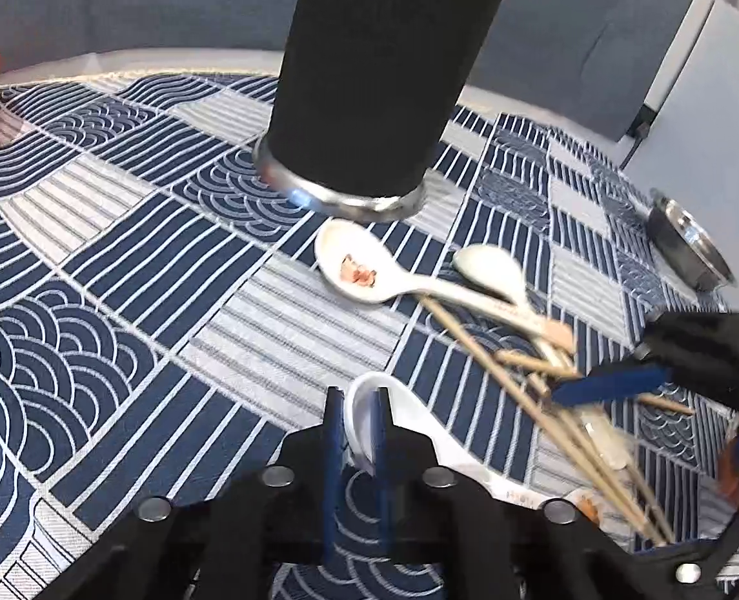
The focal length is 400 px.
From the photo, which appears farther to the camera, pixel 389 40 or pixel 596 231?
pixel 596 231

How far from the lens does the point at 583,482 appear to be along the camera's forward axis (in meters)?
0.153

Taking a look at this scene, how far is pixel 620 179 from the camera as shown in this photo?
1.694 feet

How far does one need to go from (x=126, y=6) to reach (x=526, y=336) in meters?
0.473

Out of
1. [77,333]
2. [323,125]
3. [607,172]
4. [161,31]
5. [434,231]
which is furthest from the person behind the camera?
[607,172]

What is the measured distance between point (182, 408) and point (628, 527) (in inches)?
8.24

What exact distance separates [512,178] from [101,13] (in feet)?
1.503

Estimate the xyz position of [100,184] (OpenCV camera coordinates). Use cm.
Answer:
(-15.1, -6.6, 18.0)

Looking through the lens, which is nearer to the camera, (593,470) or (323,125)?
(593,470)

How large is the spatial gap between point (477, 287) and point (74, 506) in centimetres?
21.4

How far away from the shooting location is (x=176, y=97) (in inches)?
10.44

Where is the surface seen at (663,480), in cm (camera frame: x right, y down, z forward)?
(17.3, 10.4, 16.7)

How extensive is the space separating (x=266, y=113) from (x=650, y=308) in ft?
1.176

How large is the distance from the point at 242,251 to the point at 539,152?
39.2cm

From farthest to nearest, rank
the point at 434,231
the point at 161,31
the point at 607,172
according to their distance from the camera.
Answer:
the point at 607,172, the point at 161,31, the point at 434,231

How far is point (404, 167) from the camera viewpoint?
8.53 inches

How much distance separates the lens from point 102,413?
11.2 centimetres

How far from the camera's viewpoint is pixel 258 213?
0.203 m

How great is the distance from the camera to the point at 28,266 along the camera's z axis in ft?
0.438

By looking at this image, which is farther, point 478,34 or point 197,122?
point 197,122

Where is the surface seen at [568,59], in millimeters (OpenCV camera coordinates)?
(325, -386, 496)

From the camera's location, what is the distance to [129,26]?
0.948ft

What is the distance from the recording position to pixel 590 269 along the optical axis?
0.280 metres
